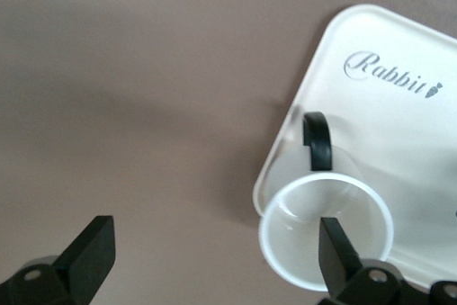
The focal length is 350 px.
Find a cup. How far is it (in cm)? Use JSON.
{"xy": [299, 230], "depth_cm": 33.0}
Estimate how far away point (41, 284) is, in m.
0.101
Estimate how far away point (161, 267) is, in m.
0.373
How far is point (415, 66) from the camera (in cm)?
30.2
